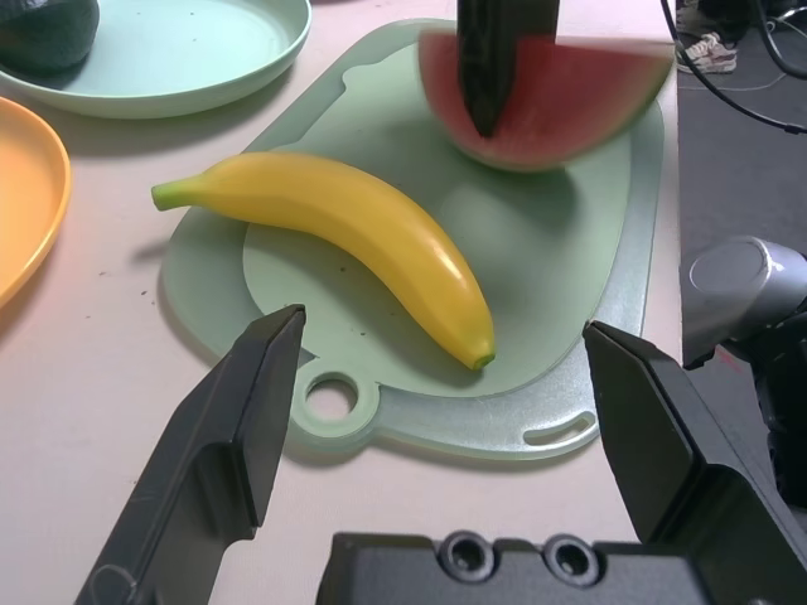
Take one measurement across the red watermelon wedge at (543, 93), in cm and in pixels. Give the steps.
Actual size ~ 5.4 cm
Opposite edges: (539, 170), (546, 38)
Size in the image = sqrt((546 - 539)**2 + (170 - 38)**2) = 132 px
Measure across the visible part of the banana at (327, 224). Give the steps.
Actual size ~ 13.2 cm
Opposite edges: (213, 166), (485, 305)
Size in the image = sqrt((485 - 213)**2 + (305 - 166)**2) = 305 px
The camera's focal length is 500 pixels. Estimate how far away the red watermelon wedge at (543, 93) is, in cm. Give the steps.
Distance from the camera = focal length * actual size / size in the image = 500 * 5.4 / 132 = 20.5 cm
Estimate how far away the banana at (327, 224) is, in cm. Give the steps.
Distance from the camera = focal length * actual size / size in the image = 500 * 13.2 / 305 = 21.6 cm
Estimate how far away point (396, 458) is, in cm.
17.5
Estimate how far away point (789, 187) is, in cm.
155.1
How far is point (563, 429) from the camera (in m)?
0.182
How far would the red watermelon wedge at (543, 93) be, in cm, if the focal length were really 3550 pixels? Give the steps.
Distance from the camera = focal length * actual size / size in the image = 3550 * 5.4 / 132 = 145.2 cm
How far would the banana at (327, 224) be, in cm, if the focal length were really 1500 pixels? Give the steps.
Distance from the camera = focal length * actual size / size in the image = 1500 * 13.2 / 305 = 64.9 cm
